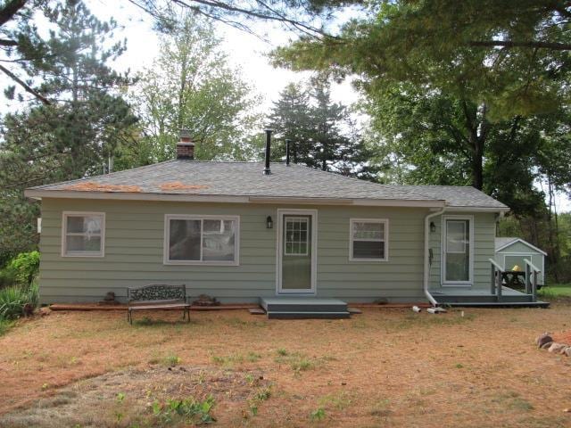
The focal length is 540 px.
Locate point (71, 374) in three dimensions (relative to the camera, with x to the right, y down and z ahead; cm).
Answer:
(-241, 182, 605)

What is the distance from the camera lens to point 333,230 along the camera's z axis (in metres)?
12.1

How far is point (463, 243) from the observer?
541 inches

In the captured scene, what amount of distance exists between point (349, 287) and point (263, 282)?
6.42ft

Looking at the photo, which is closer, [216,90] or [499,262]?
[499,262]

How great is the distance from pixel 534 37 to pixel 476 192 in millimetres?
8319

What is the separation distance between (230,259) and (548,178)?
19489 millimetres

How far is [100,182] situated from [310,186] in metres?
4.70

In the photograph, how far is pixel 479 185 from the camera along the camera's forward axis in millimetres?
22438

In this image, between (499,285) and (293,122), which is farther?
(293,122)

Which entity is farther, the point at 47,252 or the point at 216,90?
the point at 216,90

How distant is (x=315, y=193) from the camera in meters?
11.8

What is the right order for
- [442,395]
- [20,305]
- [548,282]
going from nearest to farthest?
[442,395] → [20,305] → [548,282]

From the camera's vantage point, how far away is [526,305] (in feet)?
41.9

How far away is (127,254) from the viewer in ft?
37.7

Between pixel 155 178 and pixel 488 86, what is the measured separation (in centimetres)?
752

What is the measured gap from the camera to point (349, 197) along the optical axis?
1163 centimetres

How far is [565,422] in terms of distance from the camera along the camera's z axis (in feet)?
15.4

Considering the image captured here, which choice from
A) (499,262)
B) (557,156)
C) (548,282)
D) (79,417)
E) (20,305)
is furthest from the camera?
(548,282)

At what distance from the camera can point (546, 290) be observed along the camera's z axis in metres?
19.7

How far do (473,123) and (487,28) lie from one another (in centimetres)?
1666

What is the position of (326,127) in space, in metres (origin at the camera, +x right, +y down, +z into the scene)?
(2.59, -5.44, 33.56)

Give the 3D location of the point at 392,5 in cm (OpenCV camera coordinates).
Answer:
(152, -296, 763)
